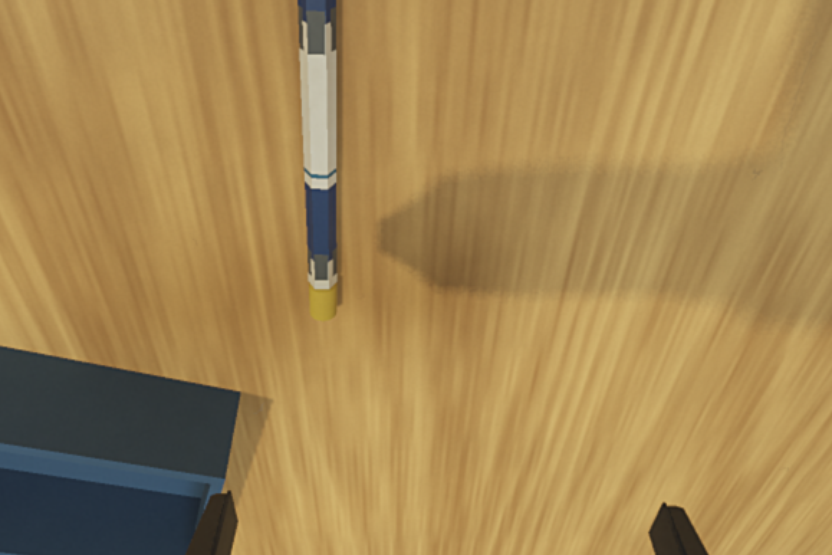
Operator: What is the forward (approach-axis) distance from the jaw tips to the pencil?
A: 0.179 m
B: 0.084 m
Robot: B
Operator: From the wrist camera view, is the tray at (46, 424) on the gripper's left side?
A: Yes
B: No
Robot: A
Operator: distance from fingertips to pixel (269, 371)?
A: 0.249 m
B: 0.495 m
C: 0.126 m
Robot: C
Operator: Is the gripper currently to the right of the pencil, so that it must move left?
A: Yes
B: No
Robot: A
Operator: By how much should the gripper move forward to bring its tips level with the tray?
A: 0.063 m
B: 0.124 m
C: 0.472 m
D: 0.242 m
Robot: A
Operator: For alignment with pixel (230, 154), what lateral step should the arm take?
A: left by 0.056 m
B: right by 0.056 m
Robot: A
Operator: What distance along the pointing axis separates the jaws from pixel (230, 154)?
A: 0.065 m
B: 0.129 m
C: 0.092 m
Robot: C
